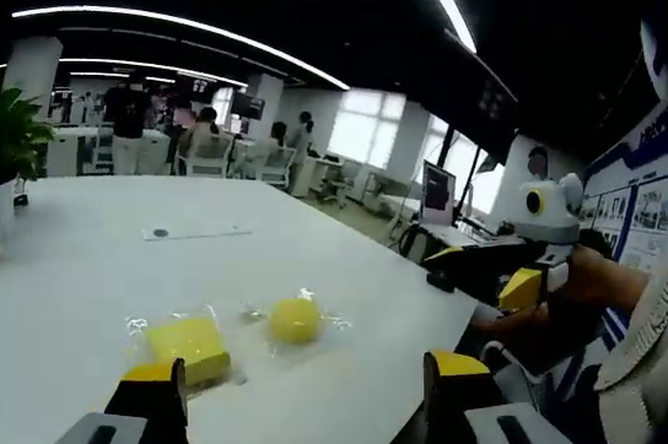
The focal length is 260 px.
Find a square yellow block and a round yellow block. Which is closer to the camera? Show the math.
Square yellow block: pixel (188, 344), depth ≈ 25.8 cm
Round yellow block: pixel (295, 319), depth ≈ 36.5 cm
Depths: 25.8 < 36.5
Closer to the camera: square yellow block
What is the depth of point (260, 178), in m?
3.166
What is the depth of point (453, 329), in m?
0.496
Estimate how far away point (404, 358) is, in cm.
38.2
